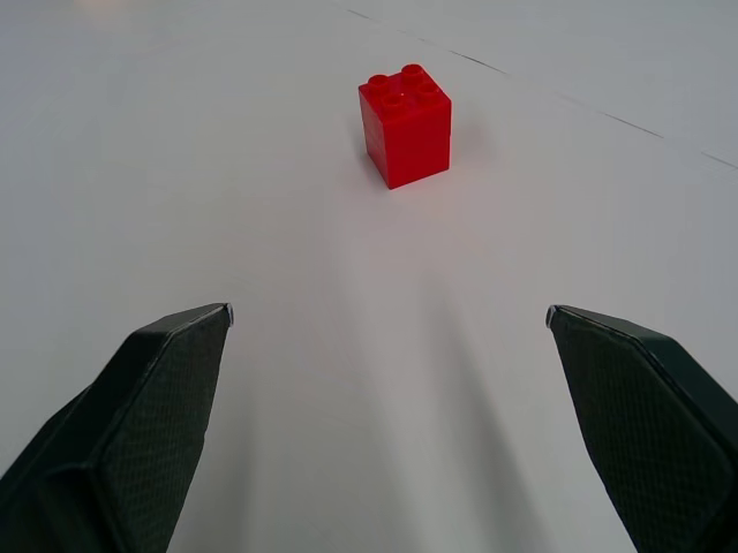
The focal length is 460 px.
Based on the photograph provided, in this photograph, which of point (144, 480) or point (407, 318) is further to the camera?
point (407, 318)

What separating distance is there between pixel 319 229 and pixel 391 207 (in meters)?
0.04

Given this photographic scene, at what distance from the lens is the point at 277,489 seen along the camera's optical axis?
0.14 meters

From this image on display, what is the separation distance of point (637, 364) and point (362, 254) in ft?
0.45

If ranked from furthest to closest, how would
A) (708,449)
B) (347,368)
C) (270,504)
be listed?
(347,368) > (270,504) > (708,449)

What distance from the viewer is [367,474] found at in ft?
0.46

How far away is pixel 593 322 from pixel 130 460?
79 mm

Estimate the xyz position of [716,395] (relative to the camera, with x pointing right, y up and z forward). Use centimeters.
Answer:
(4.8, -1.7, 6.2)

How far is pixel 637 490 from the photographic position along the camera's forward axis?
70mm

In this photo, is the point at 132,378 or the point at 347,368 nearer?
the point at 132,378

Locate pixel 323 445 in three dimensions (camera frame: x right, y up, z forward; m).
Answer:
(-0.013, -0.055, 0.146)

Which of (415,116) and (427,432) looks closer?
(427,432)

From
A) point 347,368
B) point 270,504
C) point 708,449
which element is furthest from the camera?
point 347,368

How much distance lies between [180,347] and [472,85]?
9.63 inches

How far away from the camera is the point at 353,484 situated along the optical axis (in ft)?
0.45

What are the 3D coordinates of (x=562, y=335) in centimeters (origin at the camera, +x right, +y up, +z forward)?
(4.2, -1.3, 9.7)

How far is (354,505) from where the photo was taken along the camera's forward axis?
134 mm

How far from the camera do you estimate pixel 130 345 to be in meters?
0.07

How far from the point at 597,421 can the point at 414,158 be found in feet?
0.50

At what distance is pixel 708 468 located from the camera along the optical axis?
57 millimetres

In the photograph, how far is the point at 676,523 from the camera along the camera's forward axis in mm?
62

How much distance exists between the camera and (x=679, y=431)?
61 mm
